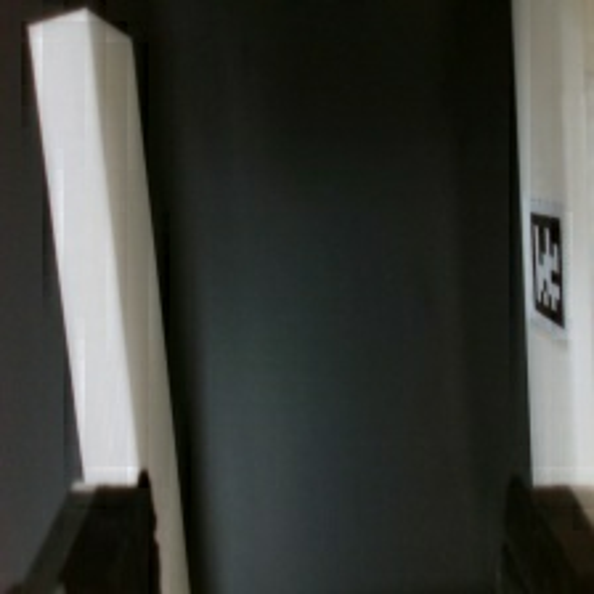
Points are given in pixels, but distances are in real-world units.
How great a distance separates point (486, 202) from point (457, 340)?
31mm

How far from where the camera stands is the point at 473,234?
0.16m

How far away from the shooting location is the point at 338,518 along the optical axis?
0.556 ft

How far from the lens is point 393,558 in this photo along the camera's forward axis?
0.555ft

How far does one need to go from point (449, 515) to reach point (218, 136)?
0.12 m

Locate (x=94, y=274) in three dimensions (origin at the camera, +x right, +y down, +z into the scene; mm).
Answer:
(-69, -3, 139)

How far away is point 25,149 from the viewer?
168 millimetres

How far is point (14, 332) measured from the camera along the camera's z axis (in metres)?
0.17

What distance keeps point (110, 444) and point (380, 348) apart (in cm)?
10.0

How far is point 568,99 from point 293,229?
92 millimetres

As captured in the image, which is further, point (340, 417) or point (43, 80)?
point (340, 417)

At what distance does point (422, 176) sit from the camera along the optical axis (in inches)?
6.13

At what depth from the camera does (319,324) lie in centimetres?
16.4

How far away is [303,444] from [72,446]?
98 mm

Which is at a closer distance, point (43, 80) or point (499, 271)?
point (43, 80)

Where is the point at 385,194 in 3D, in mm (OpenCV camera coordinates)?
(32, -21, 157)

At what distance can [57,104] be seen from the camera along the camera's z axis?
5.34 inches

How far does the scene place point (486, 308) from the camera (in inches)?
6.21

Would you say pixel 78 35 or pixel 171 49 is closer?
pixel 78 35

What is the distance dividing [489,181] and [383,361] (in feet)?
0.18

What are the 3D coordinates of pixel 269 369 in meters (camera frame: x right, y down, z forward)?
(-0.013, 0.017, 0.167)
